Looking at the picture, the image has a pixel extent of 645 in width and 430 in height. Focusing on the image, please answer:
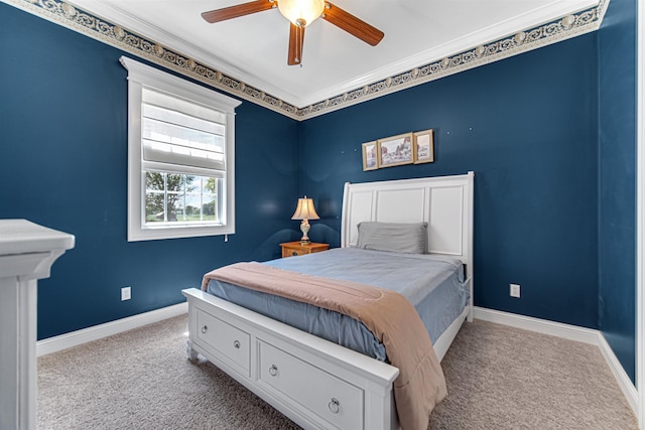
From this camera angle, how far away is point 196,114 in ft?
10.1

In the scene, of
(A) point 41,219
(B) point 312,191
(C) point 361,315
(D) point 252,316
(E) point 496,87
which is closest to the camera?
(C) point 361,315

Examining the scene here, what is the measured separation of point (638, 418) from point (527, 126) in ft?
7.35

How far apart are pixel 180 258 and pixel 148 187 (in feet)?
2.61

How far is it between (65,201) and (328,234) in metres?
2.89

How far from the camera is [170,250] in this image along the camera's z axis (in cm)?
289

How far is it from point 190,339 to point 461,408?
1847 millimetres

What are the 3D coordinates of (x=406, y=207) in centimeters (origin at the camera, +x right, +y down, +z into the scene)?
(98, -8, 321)

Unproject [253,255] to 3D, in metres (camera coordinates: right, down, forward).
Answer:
(-0.93, 0.54, 3.72)

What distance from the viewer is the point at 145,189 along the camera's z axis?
107 inches

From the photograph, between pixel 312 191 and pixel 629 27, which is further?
pixel 312 191

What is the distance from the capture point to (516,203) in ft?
8.68

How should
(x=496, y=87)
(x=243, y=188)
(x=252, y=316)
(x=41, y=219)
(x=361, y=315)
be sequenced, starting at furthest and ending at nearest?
(x=243, y=188) → (x=496, y=87) → (x=41, y=219) → (x=252, y=316) → (x=361, y=315)

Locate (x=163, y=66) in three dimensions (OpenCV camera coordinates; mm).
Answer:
(-1627, -1518, 2828)

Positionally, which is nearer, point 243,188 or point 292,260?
point 292,260

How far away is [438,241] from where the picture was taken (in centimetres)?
297

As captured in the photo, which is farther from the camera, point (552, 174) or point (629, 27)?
point (552, 174)

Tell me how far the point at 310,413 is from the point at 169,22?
336 centimetres

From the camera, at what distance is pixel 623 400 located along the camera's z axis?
163cm

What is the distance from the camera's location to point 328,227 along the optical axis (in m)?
4.11

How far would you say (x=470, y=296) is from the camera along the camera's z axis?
2732 mm

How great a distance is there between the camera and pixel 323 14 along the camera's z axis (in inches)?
75.2

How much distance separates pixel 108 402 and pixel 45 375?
2.17ft
